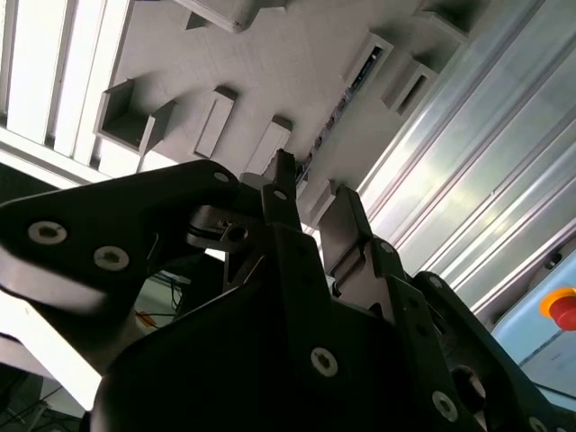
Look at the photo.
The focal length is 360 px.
What's the camera depth reading for the point at 297,330, in millimeters? A rough figure will do. Just the number.
68
Does the point at 517,327 fall at a range of less than 200 mm from the camera? Reply YES or NO.
NO
quick q: the point at 180,298 farther from cam than the point at 120,158? Reply YES or NO.
YES
Distance of the point at 464,73 from the lens, in millimeters? A rough figure will do. Just the number.
254
the depth at the point at 453,159, in millimeters? A rough figure will do. Just the number.
288
Work out how far the point at 279,240 is from the camera's viewpoint. I need it in millimeters. A rough figure will do. Just the number.
90
